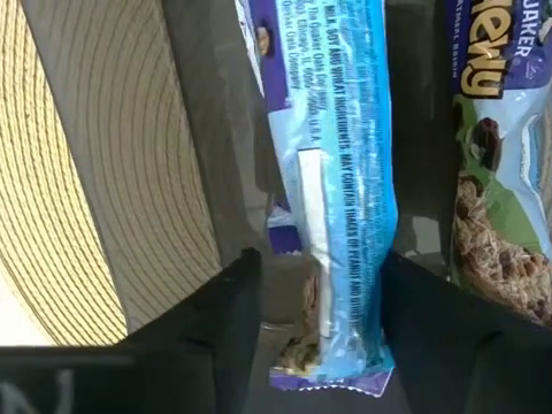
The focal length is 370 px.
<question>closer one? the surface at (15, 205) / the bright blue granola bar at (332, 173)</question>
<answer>The bright blue granola bar at (332, 173)</answer>
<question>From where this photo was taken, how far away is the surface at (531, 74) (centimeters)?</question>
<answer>8.8 cm</answer>
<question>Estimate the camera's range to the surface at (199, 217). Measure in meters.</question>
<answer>0.158 m</answer>
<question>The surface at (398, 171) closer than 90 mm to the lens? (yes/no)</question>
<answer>No</answer>
